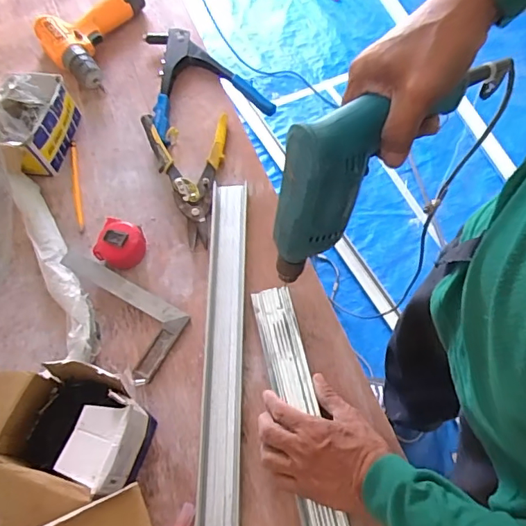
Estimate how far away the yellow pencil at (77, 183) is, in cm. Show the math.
Opposite edges: (72, 143), (80, 233)
Real size across the line of sight ≈ 14.3 cm
Size in pixels = sqrt((80 - 72)^2 + (233 - 143)^2) = 90 px
Focal length ≈ 480 px
Depth = focal length * real size / size in pixels = 480 * 14.3 / 90 = 76.3 cm
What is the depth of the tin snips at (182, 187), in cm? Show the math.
Opposite edges: (144, 115), (206, 249)
Real size across the line of sight ≈ 22.3 cm
Size in pixels = sqrt((206 - 144)^2 + (249 - 115)^2) = 148 px
Depth = focal length * real size / size in pixels = 480 * 22.3 / 148 = 72.3 cm
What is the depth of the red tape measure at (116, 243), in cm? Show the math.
Opposite edges: (99, 234), (144, 256)
Real size across the line of sight ≈ 7.2 cm
Size in pixels = sqrt((144 - 99)^2 + (256 - 234)^2) = 50 px
Depth = focal length * real size / size in pixels = 480 * 7.2 / 50 = 69.1 cm
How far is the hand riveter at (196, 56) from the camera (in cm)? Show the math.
Opposite edges: (159, 137), (273, 104)
Real size across the line of sight ≈ 20.4 cm
Size in pixels = sqrt((273 - 159)^2 + (137 - 104)^2) = 119 px
Depth = focal length * real size / size in pixels = 480 * 20.4 / 119 = 82.3 cm
